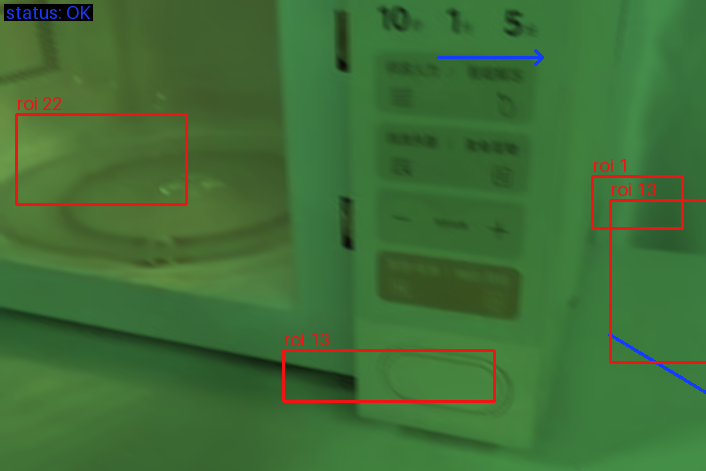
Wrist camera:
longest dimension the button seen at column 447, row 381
0.056 metres, roughly.
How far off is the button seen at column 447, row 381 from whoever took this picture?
Roughly 0.315 metres from the viewpoint.
